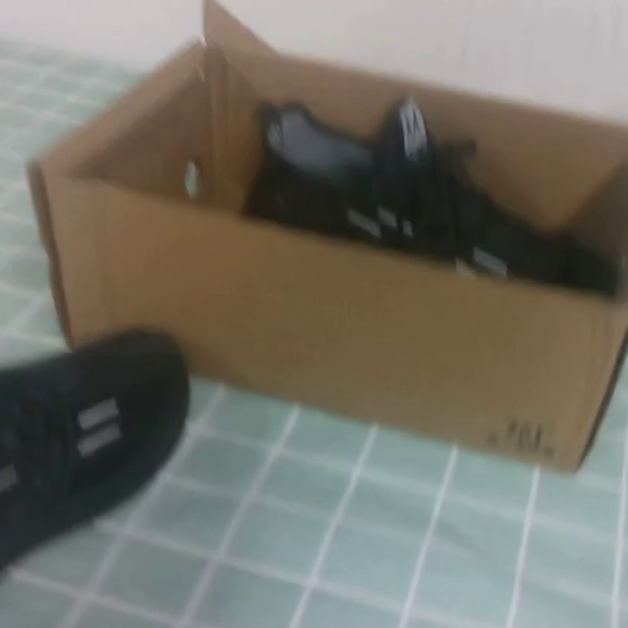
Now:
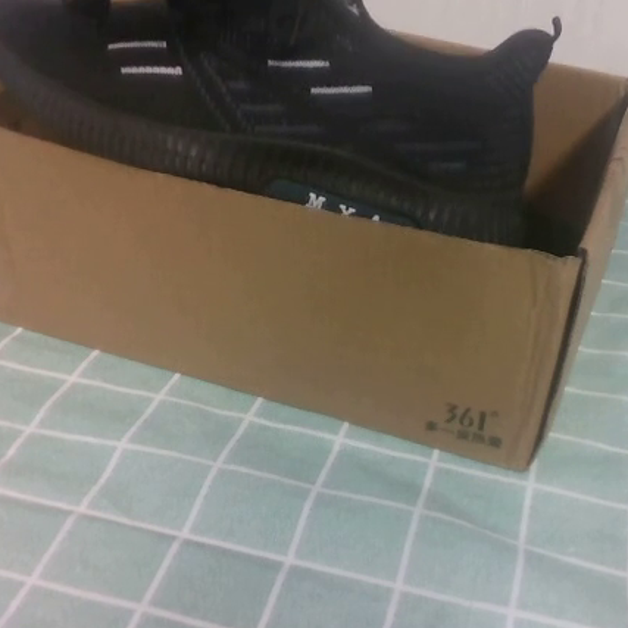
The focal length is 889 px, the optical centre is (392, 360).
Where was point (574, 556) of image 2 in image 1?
[566, 587]
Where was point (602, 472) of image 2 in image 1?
[597, 507]
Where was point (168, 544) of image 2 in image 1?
[208, 561]
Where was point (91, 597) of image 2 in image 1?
[142, 607]
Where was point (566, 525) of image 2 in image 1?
[562, 557]
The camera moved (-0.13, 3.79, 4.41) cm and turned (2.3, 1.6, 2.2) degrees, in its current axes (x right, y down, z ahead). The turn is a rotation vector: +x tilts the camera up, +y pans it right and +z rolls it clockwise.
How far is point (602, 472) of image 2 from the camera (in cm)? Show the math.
Match in image 1: (597, 507)
Lens distortion: small
With the camera's turn undone = (597, 507) rotated by (-2.3, -1.6, -2.2) degrees = (579, 535)
Disparity in y = 535 - 472 = 63 px
Pixels from centre = 535 - 360 = 175 px
Depth = (focal length * move down - pixels from centre * move ahead) / disparity = (889 * 3.79 - 175 * 4.41) / 63 = (3369.31 - 771.75) / 63 = 2597.56 / 63 = 41.2 cm
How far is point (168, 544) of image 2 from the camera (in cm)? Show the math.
Match in image 1: (208, 561)
Lens distortion: small
With the camera's turn undone = (208, 561) rotated by (-2.3, -1.6, -2.2) degrees = (189, 608)
Disparity in y = 608 - 544 = 64 px
Pixels from centre = 608 - 360 = 248 px
Depth = (focal length * move down - pixels from centre * move ahead) / disparity = (889 * 3.79 - 248 * 4.41) / 64 = (3369.31 - 1093.68) / 64 = 2275.63 / 64 = 35.6 cm
